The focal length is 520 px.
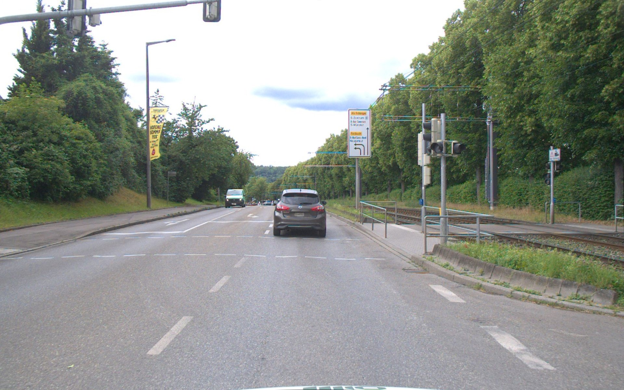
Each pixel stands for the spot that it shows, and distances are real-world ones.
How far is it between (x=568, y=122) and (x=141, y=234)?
18746 millimetres

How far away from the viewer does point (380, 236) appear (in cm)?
1728

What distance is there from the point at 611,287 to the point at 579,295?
0.44m

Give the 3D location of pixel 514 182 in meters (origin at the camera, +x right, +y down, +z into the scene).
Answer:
(12.44, -0.58, 33.10)

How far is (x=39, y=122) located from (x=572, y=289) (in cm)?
2310

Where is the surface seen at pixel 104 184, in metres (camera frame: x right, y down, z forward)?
(-12.63, -0.42, 31.10)

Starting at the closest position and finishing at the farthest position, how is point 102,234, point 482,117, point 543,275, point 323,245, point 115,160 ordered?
point 543,275 → point 323,245 → point 102,234 → point 115,160 → point 482,117

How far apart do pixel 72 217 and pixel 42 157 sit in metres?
2.87

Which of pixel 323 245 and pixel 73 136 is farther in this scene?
pixel 73 136

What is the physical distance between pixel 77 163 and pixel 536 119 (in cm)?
2382

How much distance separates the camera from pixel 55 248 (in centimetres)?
1451

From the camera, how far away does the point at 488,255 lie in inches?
393

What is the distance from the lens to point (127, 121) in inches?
1707

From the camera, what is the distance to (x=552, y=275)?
8.34m

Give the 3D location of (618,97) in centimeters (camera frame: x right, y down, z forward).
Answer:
(1210, -362, 2107)

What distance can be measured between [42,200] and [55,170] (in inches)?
74.9

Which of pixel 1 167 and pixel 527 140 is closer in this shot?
pixel 1 167

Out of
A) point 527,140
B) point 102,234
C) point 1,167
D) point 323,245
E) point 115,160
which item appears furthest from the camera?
point 115,160

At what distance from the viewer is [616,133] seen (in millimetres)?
22201

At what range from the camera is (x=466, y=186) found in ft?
138

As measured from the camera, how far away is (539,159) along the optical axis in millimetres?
29026

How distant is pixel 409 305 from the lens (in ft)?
23.7

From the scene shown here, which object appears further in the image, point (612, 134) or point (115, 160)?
point (115, 160)
